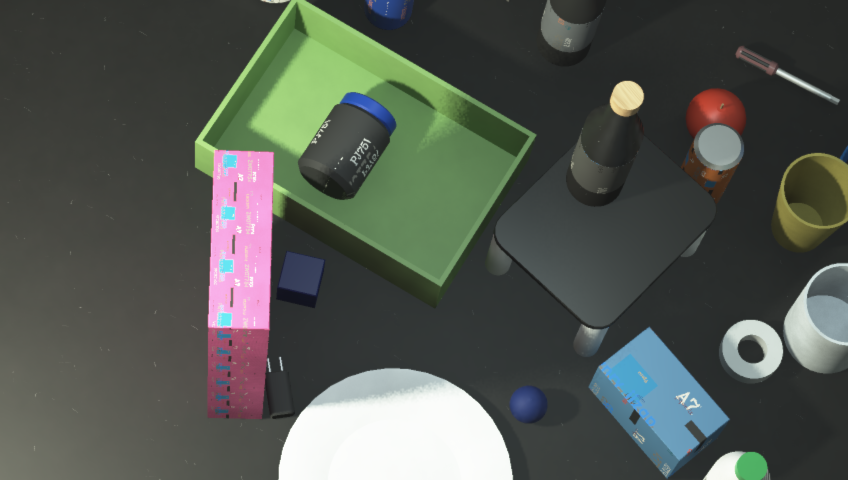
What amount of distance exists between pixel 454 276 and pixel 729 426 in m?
0.331

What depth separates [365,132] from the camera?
2816 mm

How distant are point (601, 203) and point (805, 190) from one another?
10.06 inches

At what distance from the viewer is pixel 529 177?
9.483 ft

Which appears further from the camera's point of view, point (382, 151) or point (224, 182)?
point (382, 151)

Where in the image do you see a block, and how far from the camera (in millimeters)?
(300, 279), 2787 millimeters

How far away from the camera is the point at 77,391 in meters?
2.772

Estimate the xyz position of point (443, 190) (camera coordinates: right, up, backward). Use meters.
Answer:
(0.021, 0.053, -2.874)

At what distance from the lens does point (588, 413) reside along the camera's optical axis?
9.213 feet

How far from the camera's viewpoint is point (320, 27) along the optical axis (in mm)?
2881

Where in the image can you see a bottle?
[607,147]

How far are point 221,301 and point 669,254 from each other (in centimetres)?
52.0

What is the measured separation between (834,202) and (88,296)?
80.0cm

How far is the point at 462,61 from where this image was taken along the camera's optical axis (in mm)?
2929

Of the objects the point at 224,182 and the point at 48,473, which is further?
the point at 48,473

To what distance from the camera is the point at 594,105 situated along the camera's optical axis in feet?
9.594

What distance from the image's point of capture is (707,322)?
2852mm

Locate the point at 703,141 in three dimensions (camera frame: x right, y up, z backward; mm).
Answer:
(291, 102, -2775)

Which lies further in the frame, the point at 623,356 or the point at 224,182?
the point at 623,356
